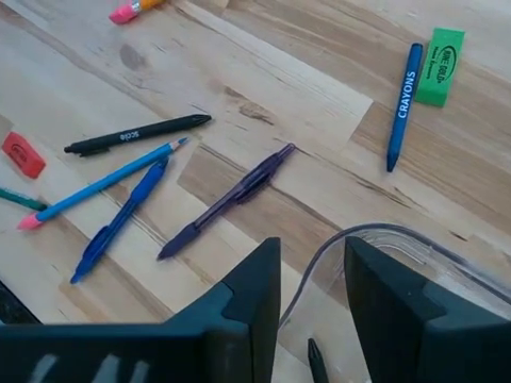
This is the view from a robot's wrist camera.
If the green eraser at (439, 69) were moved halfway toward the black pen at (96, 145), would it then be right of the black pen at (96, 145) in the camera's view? yes
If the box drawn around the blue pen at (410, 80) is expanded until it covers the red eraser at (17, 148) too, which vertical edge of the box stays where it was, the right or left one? right
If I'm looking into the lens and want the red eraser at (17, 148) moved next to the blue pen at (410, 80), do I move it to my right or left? left
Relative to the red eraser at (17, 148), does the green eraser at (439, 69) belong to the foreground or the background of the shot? the foreground
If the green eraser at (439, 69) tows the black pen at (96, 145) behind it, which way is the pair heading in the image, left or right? right
